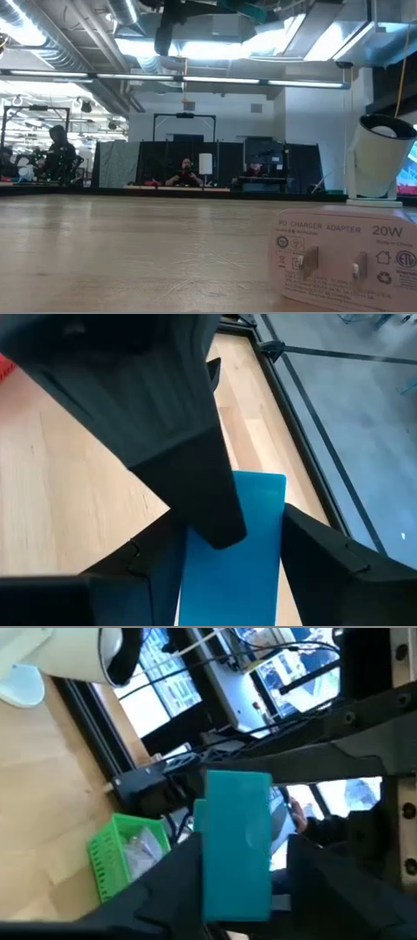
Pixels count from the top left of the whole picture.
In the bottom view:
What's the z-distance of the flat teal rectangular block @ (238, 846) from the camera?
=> About 9 cm.
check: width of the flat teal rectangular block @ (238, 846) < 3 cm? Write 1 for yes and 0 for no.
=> 1
